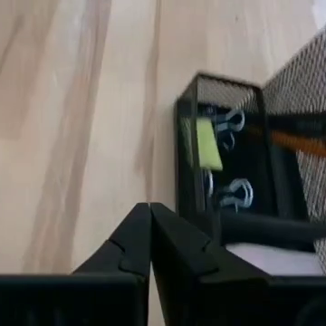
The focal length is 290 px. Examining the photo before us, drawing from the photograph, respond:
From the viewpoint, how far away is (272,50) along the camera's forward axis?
318 mm

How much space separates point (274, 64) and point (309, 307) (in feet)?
1.012

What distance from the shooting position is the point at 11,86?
0.193m

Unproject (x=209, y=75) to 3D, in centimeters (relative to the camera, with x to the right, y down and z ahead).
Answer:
(3.6, -6.9, 24.0)

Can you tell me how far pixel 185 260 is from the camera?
64mm

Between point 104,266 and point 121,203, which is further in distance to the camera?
point 121,203

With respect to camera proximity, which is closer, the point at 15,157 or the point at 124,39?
the point at 15,157

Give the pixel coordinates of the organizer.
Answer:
(254,181)

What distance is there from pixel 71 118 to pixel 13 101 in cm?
4.1

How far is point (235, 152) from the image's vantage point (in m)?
0.223

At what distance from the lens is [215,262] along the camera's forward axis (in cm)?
6.4

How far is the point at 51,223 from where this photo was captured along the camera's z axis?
171 millimetres

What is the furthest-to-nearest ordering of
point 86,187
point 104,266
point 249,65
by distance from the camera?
point 249,65 → point 86,187 → point 104,266

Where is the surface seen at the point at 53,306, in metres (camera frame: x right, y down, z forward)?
(-0.013, 0.017, 0.033)

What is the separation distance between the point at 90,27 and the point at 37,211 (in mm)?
162

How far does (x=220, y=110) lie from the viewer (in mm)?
234

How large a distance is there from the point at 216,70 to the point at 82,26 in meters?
0.124

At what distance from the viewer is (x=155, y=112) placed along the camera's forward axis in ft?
0.760
